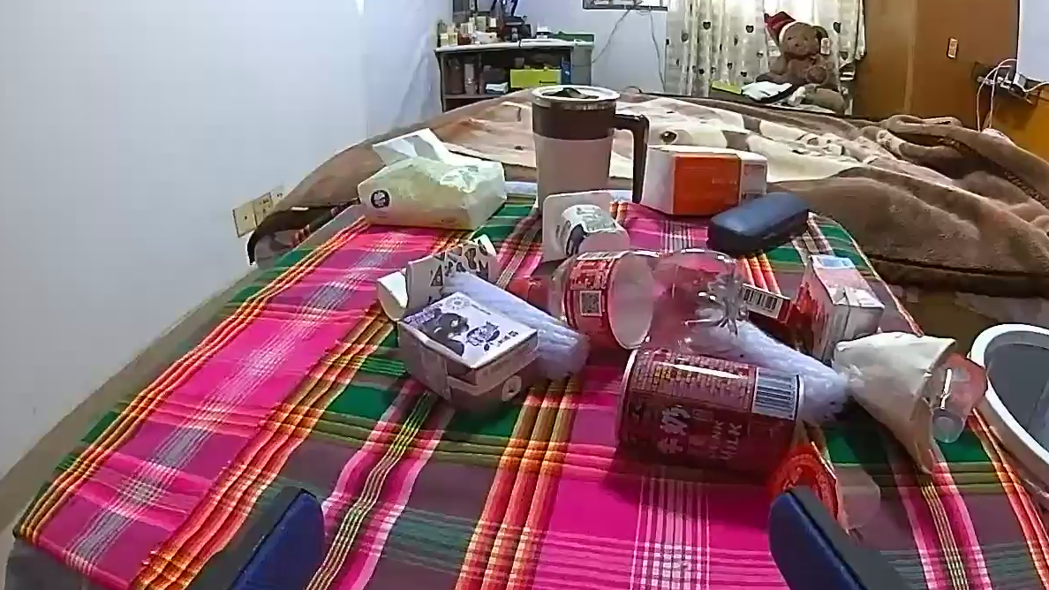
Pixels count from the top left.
Operator: Find a red milk can and give the pixel. Not visible? Then just say "None".
Robot: (x=702, y=412)
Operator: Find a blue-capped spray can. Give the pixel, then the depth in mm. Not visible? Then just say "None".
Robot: None
Operator: Give the pixel coordinates of the mug. Not visible? Then just say "None".
Robot: (x=574, y=139)
